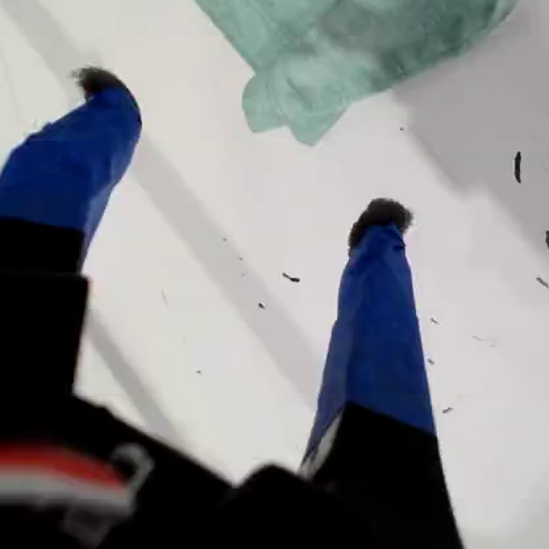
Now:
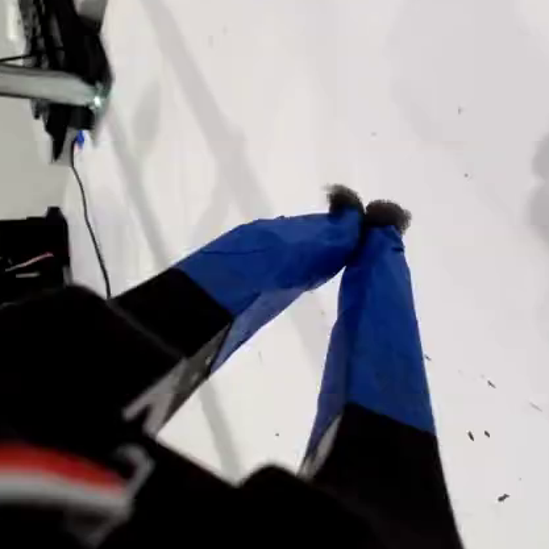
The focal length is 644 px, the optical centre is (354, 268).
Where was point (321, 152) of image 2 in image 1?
[218, 87]
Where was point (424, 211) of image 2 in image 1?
[354, 161]
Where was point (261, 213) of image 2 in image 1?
[142, 147]
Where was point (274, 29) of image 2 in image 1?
out of view
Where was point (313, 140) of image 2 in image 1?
[206, 73]
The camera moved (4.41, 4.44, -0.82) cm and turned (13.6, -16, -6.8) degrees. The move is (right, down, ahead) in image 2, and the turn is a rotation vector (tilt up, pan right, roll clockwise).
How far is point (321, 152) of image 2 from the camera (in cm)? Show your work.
Match in image 1: (218, 87)
Lens distortion: small
With the camera's turn undone = (218, 87) rotated by (-13.6, 16, 6.8) degrees = (414, 243)
Parallax in x = 414 − 321 = 93 px
Pixels from centre = 414 − 354 = 60 px
Depth = (focal length × move right − pixels from centre × move ahead) ÷ parallax = (644 × 4.41 − 60 × (-0.82)) ÷ 93 = (2840.04 − (-49.2)) ÷ 93 = 2889.24 ÷ 93 = 31.1 cm
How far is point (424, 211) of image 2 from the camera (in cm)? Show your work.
Match in image 1: (354, 161)
Lens distortion: small
With the camera's turn undone = (354, 161) rotated by (-13.6, 16, 6.8) degrees = (542, 326)
Parallax in x = 542 − 424 = 118 px
Pixels from centre = 542 − 354 = 188 px
Depth = (focal length × move right − pixels from centre × move ahead) ÷ parallax = (644 × 4.41 − 188 × (-0.82)) ÷ 118 = (2840.04 − (-154.16)) ÷ 118 = 2994.2 ÷ 118 = 25.4 cm
